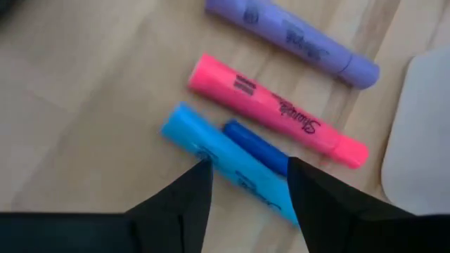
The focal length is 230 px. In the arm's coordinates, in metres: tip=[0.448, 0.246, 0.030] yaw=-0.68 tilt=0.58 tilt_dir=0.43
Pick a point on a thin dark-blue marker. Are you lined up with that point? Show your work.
Thin dark-blue marker: pixel (256, 148)
Going straight down, the gripper lands at: (247, 167)
Error right in the picture ≈ 0.006 m
Error up in the picture ≈ 0.009 m
Picture right, in the arm's axes = (cos(yaw), sin(yaw)) = (cos(-0.68), sin(-0.68)) = (0.778, -0.629)
Picture up, in the arm's axes = (-sin(yaw), cos(yaw)) = (0.629, 0.778)
Move = error right × picture right + error up × picture up = 0.006 × (0.778, -0.629) + 0.009 × (0.629, 0.778) = (0.010, 0.003) m
Target = tip + move = (0.448, 0.246) + (0.010, 0.003) = (0.458, 0.249) m
Distance to move = √(0.010² + 0.003²) = 0.010 m
Lined up (within 0.02 m)? 0.010 < 0.02, so yes
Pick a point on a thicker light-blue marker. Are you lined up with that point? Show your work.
Thicker light-blue marker: pixel (225, 161)
Going straight down, the gripper lands at: (247, 167)
Error right in the picture ≈ -0.011 m
Error up in the picture ≈ 0.001 m
Picture right, in the arm's axes = (cos(yaw), sin(yaw)) = (cos(-0.68), sin(-0.68)) = (0.778, -0.629)
Picture up, in the arm's axes = (-sin(yaw), cos(yaw)) = (0.629, 0.778)
Move = error right × picture right + error up × picture up = -0.011 × (0.778, -0.629) + 0.001 × (0.629, 0.778) = (-0.008, 0.008) m
Target = tip + move = (0.448, 0.246) + (-0.008, 0.008) = (0.440, 0.254) m
Distance to move = √((-0.008)² + 0.008²) = 0.011 m
Lined up (within 0.02 m)? 0.011 < 0.02, so yes
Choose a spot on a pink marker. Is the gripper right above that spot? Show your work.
Pink marker: pixel (278, 113)
Going straight down, the gripper lands at: (247, 167)
Error right in the picture ≈ 0.016 m
Error up in the picture ≈ 0.026 m
Picture right, in the arm's axes = (cos(yaw), sin(yaw)) = (cos(-0.68), sin(-0.68)) = (0.778, -0.629)
Picture up, in the arm's axes = (-sin(yaw), cos(yaw)) = (0.629, 0.778)
Move = error right × picture right + error up × picture up = 0.016 × (0.778, -0.629) + 0.026 × (0.629, 0.778) = (0.029, 0.010) m
Target = tip + move = (0.448, 0.246) + (0.029, 0.010) = (0.477, 0.256) m
Distance to move = √(0.029² + 0.010²) = 0.031 m
Lined up (within 0.02 m)? 0.031 ≥ 0.02, so no
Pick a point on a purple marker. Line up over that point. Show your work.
Purple marker: pixel (295, 39)
Going straight down, the gripper lands at: (247, 167)
Error right in the picture ≈ 0.027 m
Error up in the picture ≈ 0.068 m
Picture right, in the arm's axes = (cos(yaw), sin(yaw)) = (cos(-0.68), sin(-0.68)) = (0.778, -0.629)
Picture up, in the arm's axes = (-sin(yaw), cos(yaw)) = (0.629, 0.778)
Move = error right × picture right + error up × picture up = 0.027 × (0.778, -0.629) + 0.068 × (0.629, 0.778) = (0.064, 0.036) m
Target = tip + move = (0.448, 0.246) + (0.064, 0.036) = (0.512, 0.282) m
Distance to move = √(0.064² + 0.036²) = 0.073 m
Lined up before the move (within 0.02 m)? 0.073 ≥ 0.02, so no
